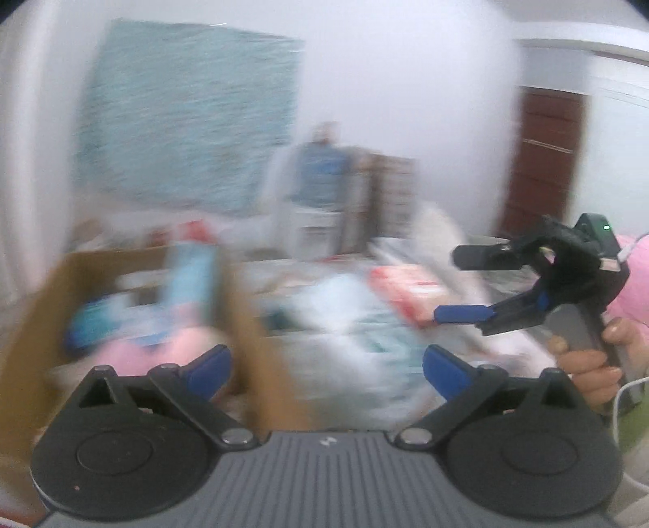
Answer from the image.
[request] The dark door @ (544, 159) is how far from the camera?
a. 217.6 centimetres b. 108.8 centimetres
[reply] a
[request] Roughly how far is the dark door @ (544, 159) from pixel (350, 378) in the actual scene?
a. 299.4 centimetres b. 596.0 centimetres
[reply] a
[request] Estimate the distance that separates the box @ (243, 317) and the pale blue cloth @ (182, 118).
a. 49.6 centimetres b. 164.0 centimetres c. 90.1 centimetres
[reply] b
[request] For this image, determine the depth of the pale blue cloth @ (182, 118).
a. 39.8 centimetres b. 93.4 centimetres c. 60.9 centimetres d. 143.1 centimetres
[reply] d
[request] How much is the distance from pixel (470, 125) to pixel (235, 283)?
a. 1158.1 centimetres b. 262.0 centimetres c. 2434.9 centimetres d. 550.8 centimetres
[reply] b
[request] farther from camera: pixel (88, 130) or the box @ (243, 317)?
a. pixel (88, 130) b. the box @ (243, 317)
[reply] a
[request] Looking at this photo, what's the depth of pixel (555, 149)?
a. 116.8 centimetres b. 358.1 centimetres c. 204.6 centimetres d. 66.7 centimetres
[reply] c
